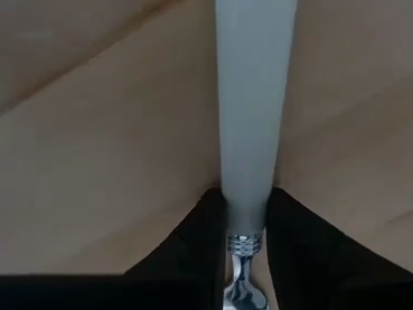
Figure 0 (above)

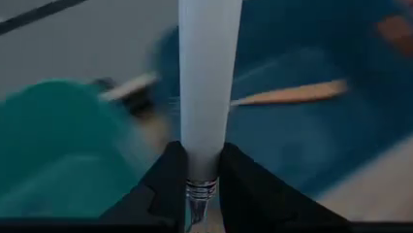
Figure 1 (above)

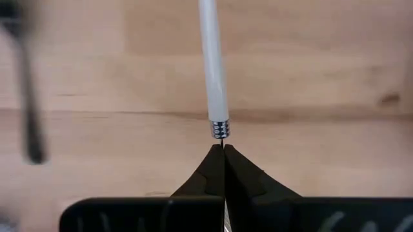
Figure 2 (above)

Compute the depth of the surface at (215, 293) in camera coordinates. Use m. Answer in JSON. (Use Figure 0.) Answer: {"answer_m": 0.068}
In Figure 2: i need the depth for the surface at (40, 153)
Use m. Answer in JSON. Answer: {"answer_m": 0.196}
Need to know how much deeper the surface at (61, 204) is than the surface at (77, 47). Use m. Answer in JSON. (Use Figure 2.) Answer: {"answer_m": 0.034}
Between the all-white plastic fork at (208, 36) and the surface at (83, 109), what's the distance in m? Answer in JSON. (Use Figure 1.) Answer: {"answer_m": 0.204}
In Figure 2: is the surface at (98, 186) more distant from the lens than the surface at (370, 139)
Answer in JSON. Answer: {"answer": true}
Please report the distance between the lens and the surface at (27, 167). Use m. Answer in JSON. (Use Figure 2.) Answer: {"answer_m": 0.202}
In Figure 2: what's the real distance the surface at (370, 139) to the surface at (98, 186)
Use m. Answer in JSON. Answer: {"answer_m": 0.241}
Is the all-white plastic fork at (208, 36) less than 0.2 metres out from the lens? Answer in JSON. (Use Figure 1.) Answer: {"answer": true}
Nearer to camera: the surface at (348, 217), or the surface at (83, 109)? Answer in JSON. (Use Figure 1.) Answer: {"answer": "surface at (83, 109)"}
